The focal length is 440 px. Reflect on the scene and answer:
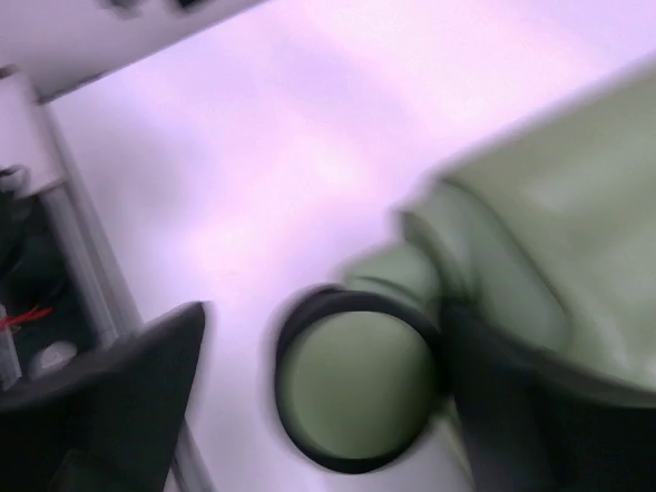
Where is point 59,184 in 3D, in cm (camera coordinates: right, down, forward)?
(-27.6, -6.4, 46.1)

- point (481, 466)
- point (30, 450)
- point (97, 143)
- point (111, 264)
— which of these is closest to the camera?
point (30, 450)

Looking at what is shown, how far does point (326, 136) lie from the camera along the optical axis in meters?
0.461

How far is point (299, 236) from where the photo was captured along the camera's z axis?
1.345 feet

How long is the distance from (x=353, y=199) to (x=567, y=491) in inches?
14.36

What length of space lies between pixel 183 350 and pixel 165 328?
0.044 ft

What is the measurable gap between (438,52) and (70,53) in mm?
444

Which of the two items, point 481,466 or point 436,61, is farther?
point 436,61

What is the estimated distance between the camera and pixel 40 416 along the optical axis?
0.070m

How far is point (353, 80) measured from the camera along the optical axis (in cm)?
49.5

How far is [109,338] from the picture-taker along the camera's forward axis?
1.235 feet

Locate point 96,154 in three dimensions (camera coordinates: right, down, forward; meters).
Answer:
(-0.246, -0.098, 0.476)

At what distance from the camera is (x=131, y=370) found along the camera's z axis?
10.0 centimetres

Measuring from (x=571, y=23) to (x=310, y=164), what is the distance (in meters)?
0.361

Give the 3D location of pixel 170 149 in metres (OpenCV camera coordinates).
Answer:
(-0.165, -0.101, 0.470)

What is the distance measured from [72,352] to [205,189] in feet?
0.608

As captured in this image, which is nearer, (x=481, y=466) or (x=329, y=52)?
(x=481, y=466)

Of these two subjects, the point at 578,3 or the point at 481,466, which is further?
the point at 578,3

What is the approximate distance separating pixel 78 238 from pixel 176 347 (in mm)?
361

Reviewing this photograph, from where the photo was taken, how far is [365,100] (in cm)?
47.9

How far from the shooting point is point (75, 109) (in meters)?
0.510

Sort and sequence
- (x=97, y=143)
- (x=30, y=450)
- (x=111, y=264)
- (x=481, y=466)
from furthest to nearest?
(x=97, y=143)
(x=111, y=264)
(x=481, y=466)
(x=30, y=450)

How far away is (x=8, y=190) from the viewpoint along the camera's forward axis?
1.055 ft
